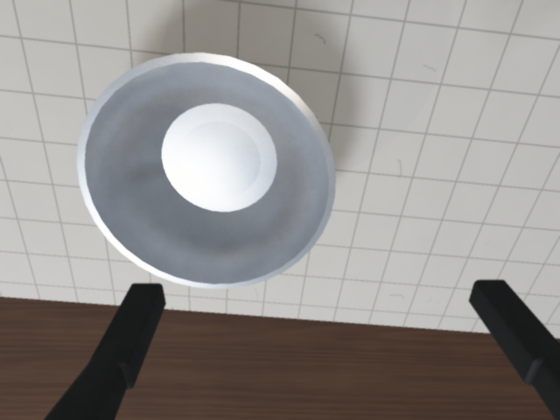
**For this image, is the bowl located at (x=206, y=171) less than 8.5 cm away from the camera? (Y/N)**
N

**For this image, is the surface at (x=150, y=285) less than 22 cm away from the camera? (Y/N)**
Y

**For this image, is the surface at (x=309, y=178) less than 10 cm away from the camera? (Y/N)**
N

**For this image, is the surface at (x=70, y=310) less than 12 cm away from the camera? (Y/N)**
N

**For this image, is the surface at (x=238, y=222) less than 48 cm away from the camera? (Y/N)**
Y

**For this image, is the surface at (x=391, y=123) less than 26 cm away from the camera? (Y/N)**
Y

